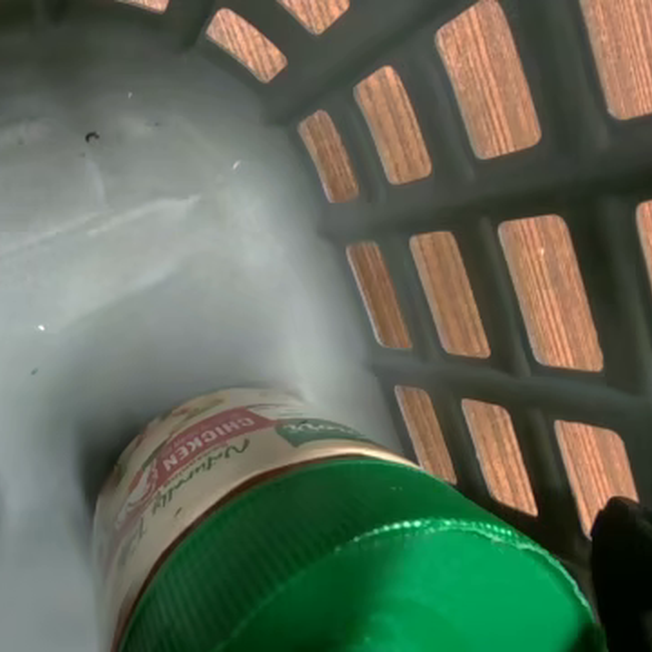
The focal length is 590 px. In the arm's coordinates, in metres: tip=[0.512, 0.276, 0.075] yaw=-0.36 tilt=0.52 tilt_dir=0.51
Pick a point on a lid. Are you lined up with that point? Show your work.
Lid: pixel (350, 558)
Where the gripper would land: (282, 535)
Gap right in the image: about 0.003 m
Gap up in the image: about 0.004 m
Image right, in the arm's axes = (cos(yaw), sin(yaw)) = (cos(-0.36), sin(-0.36)) = (0.936, -0.352)
Image up, in the arm's axes = (-sin(yaw), cos(yaw)) = (0.352, 0.936)
Move = gap right * image right + gap up * image up = 0.003 * (0.936, -0.352) + 0.004 * (0.352, 0.936) = (0.004, 0.003) m
New position = tip + move = (0.512, 0.276) + (0.004, 0.003) = (0.516, 0.279) m
Length of the move = sqrt(0.004^2 + 0.003^2) = 0.005 m
Lined up (within 0.02 m)? 0.005 < 0.02, so yes
